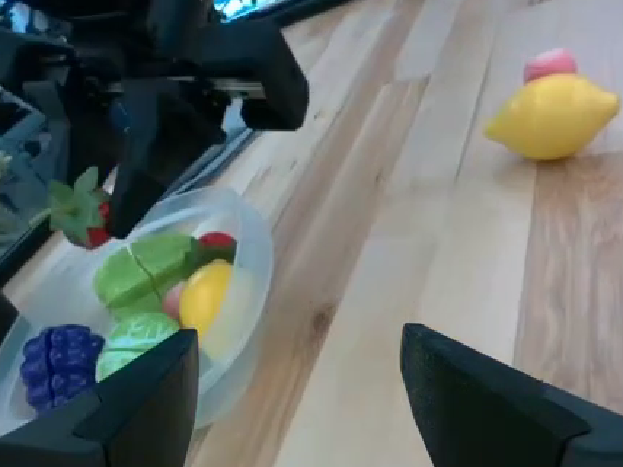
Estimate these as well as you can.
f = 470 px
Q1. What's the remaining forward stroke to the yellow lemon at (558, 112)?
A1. 16 cm ahead.

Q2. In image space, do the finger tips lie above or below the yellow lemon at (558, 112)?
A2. The finger tips appear below the yellow lemon at (558, 112) in the image.

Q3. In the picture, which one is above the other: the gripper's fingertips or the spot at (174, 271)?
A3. In the picture, the spot at (174, 271) is above the gripper's fingertips.

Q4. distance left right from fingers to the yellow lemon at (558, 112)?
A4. Estimate: 15 cm to the right.

